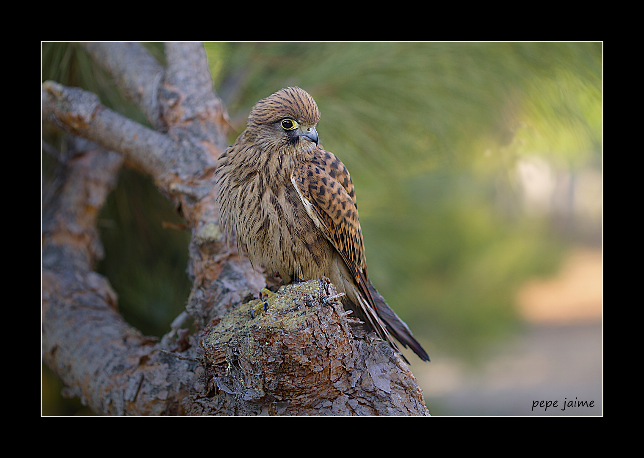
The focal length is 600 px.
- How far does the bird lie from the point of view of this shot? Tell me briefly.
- Roughly 50.8 centimetres.
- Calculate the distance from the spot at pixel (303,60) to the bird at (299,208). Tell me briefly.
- Best guess: 26.2 centimetres.
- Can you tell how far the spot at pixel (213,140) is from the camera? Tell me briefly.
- The camera is 60.3 centimetres from the spot at pixel (213,140).
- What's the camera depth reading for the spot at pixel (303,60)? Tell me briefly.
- 69.8 centimetres or so.
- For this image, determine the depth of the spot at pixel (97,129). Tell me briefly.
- I'd say 61.7 centimetres.
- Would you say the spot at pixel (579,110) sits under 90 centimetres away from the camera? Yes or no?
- Yes.
